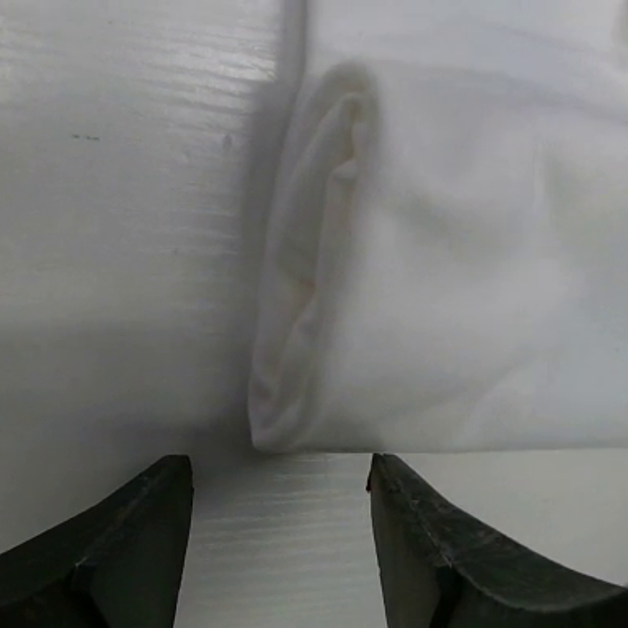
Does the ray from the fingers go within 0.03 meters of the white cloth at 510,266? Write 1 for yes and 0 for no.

0

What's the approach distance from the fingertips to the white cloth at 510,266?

around 0.018 meters

